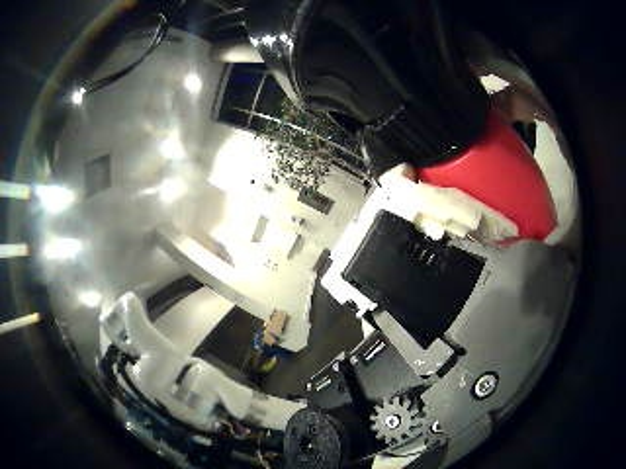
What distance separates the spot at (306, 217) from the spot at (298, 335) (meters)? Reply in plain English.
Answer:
Roughly 2.23 meters.
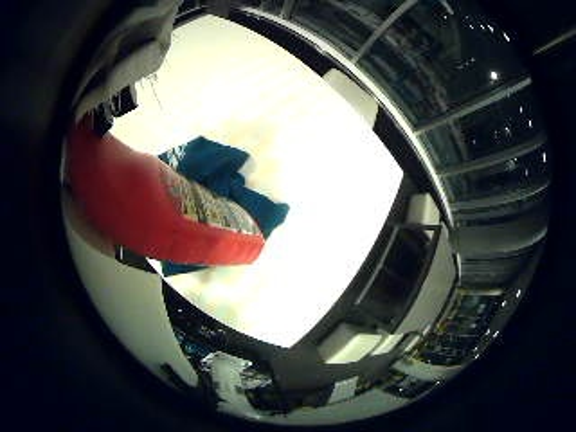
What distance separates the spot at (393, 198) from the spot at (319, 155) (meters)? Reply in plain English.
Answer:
Roughly 0.40 meters.
